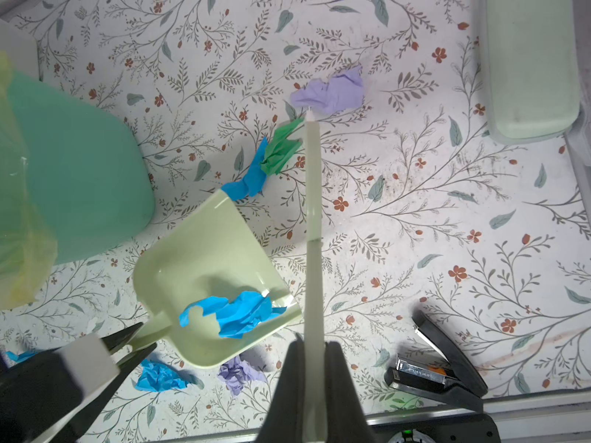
The distance from the camera to the surface at column 258, row 346 is 36 centimetres.
A straight line from the surface at column 127, row 72 to the surface at column 45, row 172 would be 24 centimetres long.
Comparing the surface at column 574, row 129 and the surface at column 127, row 72, the more distant object is the surface at column 127, row 72.
In this photo, of the surface at column 313, row 316 and the surface at column 418, row 47, the one closer to the camera is the surface at column 313, row 316.
The range from the camera to the surface at column 45, row 172 is 26 centimetres.
In camera coordinates, the surface at column 546, row 319 has a depth of 26 centimetres.
